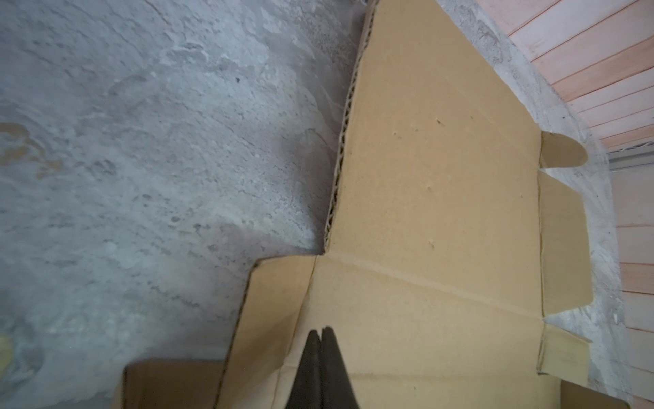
Tell me how far into the scene the sheet located at column 438, row 177 sits, measured from the camera. Give it in cm. Number only. -> 16.3
Tell me how far into the scene the surface at column 245, row 269 sits, measured from the camera. Give it in cm. Number only. -> 10.2
Tell me how far into the scene the surface at column 498, row 329 sits, measured from the camera. Give it in cm. Number only. -> 19.6
Tell me how far into the scene the surface at column 286, row 108 sits, measured from the camera. Give it in cm. Number only. -> 11.9
Tell me how far into the scene the surface at column 159, row 161 sits, measured from the camera. Give it in cm. Number only. -> 9.0
Tell me how far into the scene the surface at column 522, row 159 sits, measured from the camera. Give it in cm. Number only. -> 24.8
